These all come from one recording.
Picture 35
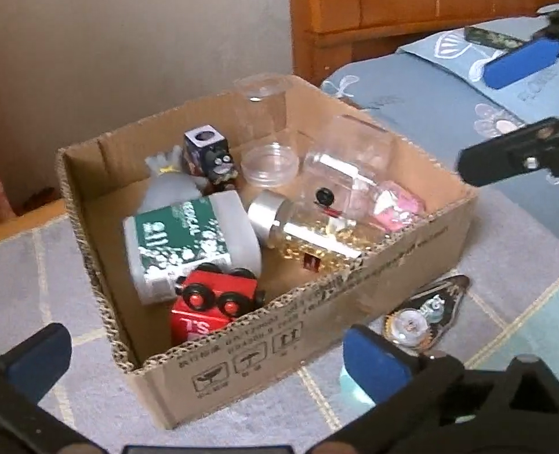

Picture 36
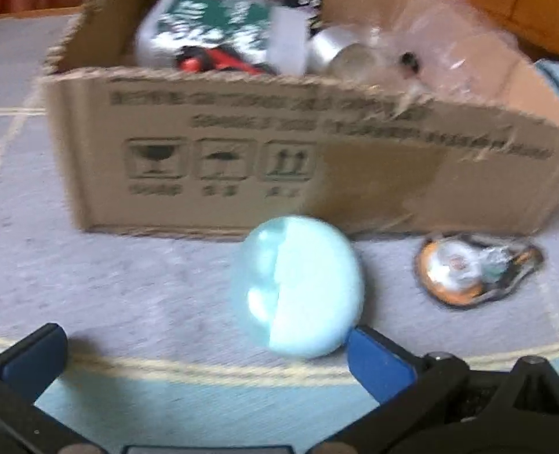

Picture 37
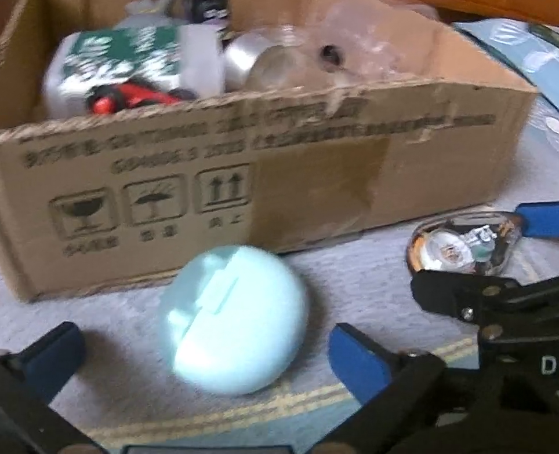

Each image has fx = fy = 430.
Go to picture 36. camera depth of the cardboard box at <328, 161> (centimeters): 16.1
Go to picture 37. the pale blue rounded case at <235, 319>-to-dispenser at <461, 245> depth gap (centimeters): 5.3
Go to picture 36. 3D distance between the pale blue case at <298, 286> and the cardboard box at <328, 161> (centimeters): 4.8
